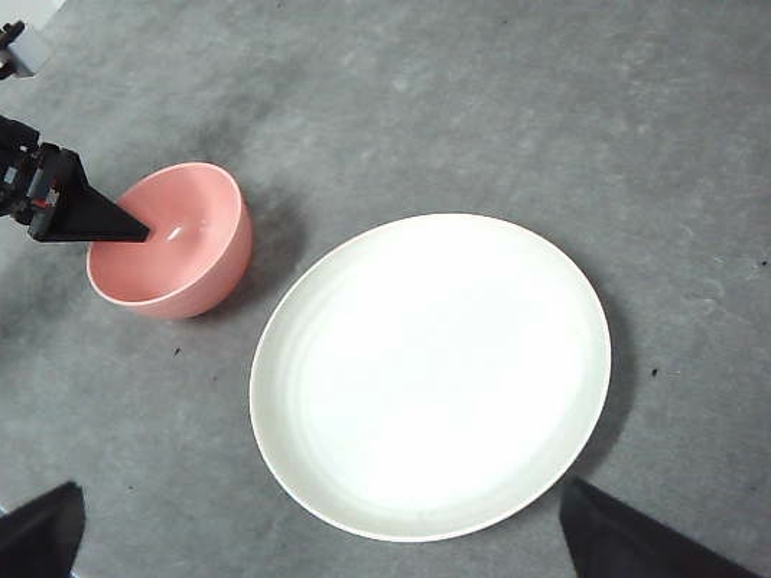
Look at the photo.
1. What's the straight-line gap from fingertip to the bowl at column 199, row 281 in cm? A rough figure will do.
I'd put it at 31 centimetres.
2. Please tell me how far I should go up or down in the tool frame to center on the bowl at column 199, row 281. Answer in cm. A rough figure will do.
The TCP, moving up or down in the end effector's frame to center on the bowl at column 199, row 281, needs to go 4 centimetres down.
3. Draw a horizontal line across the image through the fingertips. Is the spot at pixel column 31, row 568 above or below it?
In the image, the spot at pixel column 31, row 568 is below the fingertips.
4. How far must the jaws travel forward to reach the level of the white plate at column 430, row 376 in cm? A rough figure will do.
Still 24 centimetres.
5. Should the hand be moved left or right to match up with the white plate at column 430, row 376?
Should be right.
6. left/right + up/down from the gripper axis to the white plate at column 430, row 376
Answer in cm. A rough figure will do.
It's 6 centimetres to the right and 8 centimetres down in the gripper's frame.
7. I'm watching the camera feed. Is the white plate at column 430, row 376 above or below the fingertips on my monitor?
The white plate at column 430, row 376 appears above the fingertips in the frame.
